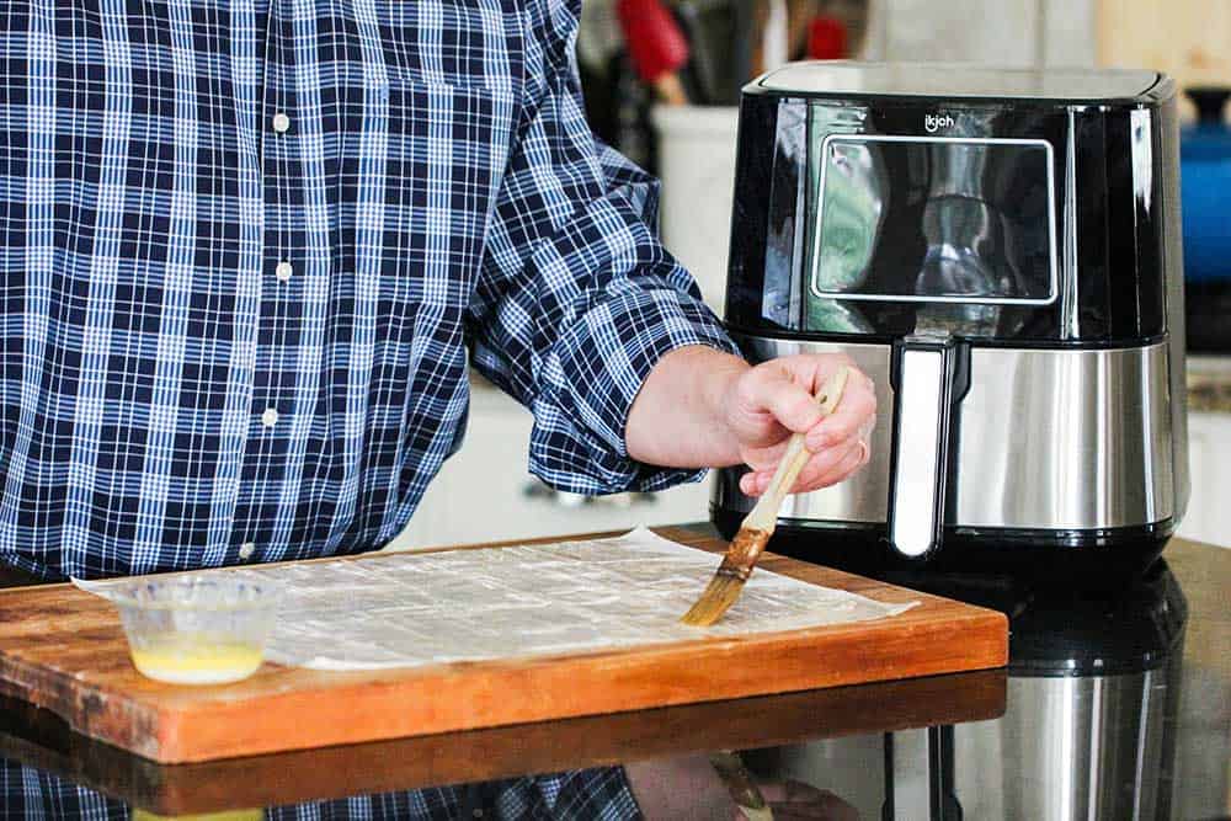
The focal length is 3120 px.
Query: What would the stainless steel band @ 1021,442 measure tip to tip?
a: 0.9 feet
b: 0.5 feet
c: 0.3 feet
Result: a
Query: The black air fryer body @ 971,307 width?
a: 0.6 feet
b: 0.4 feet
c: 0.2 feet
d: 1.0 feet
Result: d
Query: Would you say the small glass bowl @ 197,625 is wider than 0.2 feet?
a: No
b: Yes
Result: b
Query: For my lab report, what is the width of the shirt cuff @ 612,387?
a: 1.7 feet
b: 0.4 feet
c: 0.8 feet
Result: b
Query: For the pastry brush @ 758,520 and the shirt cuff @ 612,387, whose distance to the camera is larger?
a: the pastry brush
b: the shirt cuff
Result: b
